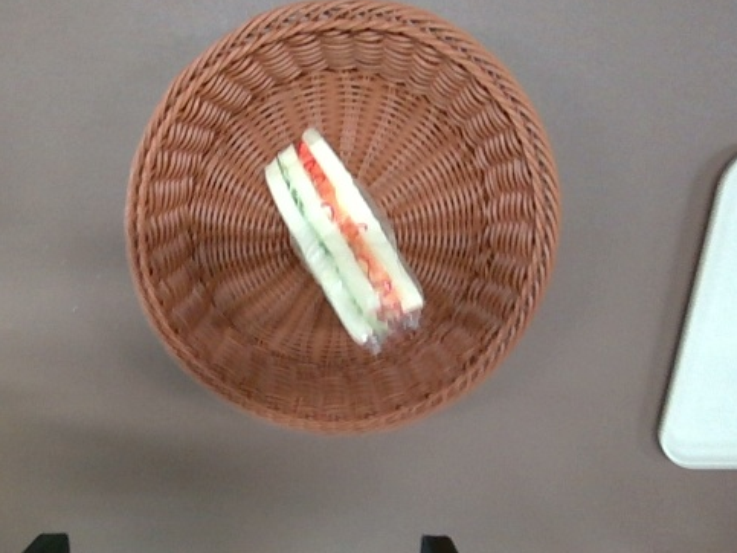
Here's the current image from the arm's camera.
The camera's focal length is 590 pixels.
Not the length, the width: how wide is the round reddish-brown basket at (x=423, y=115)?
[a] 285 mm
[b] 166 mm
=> a
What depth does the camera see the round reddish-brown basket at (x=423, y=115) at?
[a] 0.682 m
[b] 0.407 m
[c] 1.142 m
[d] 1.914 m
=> b
